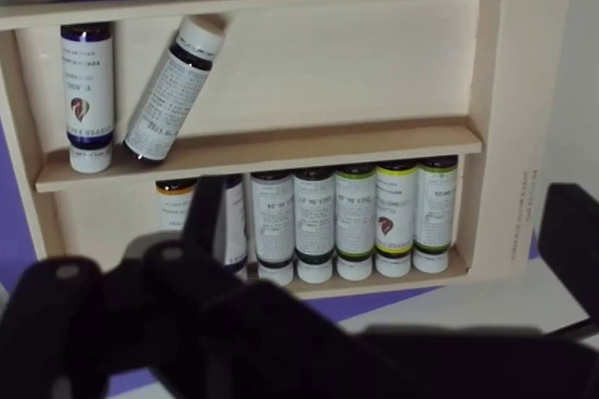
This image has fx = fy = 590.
- Depth reading at the straight bottle at pixel (89, 82), in centimetres?
= 28.6
- Depth reading at the slanted bottle at pixel (174, 90), in centimetres?
= 29.7
- Depth reading at the tray, in centimetres?
= 32.1
- In this image, is the straight bottle at pixel (89, 82) narrower than 5cm? (Y/N)
= Y
